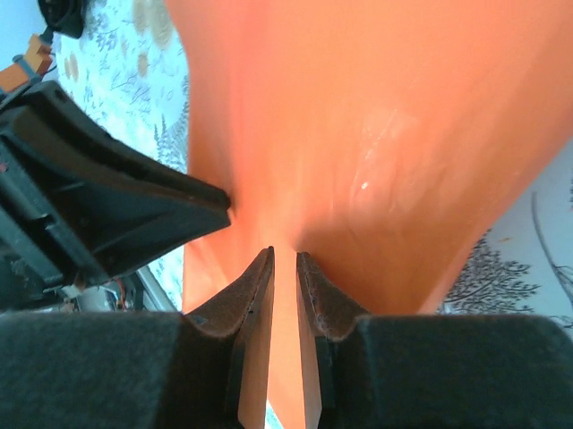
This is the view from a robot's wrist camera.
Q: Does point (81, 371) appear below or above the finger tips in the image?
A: below
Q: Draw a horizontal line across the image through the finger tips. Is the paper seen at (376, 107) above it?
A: yes
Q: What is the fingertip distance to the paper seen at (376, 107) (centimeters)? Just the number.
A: 7.0
